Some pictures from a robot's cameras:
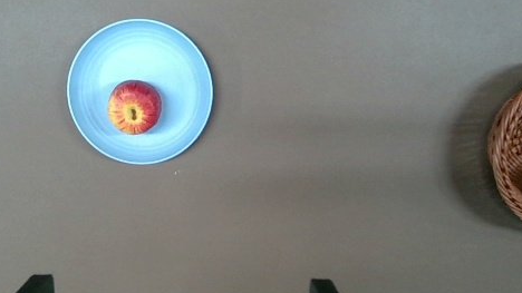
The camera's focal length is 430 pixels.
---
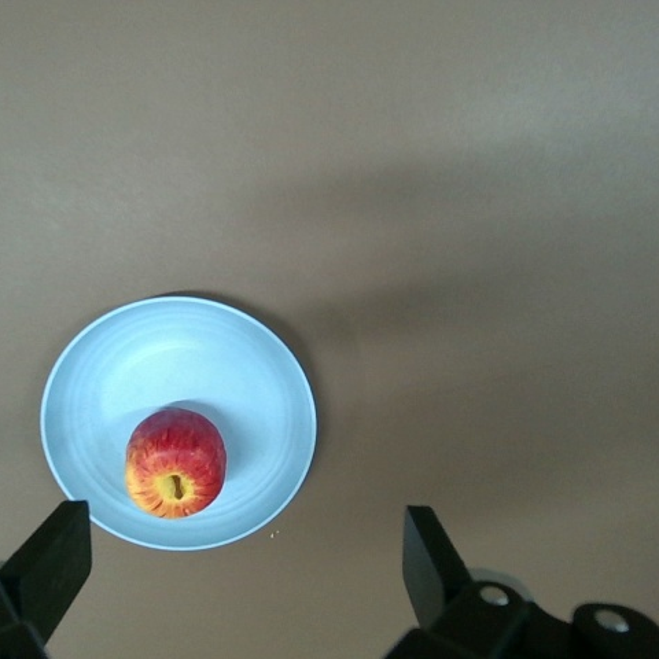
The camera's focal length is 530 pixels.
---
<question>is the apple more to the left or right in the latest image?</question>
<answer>Left.</answer>
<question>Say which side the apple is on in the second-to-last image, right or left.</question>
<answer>Left.</answer>
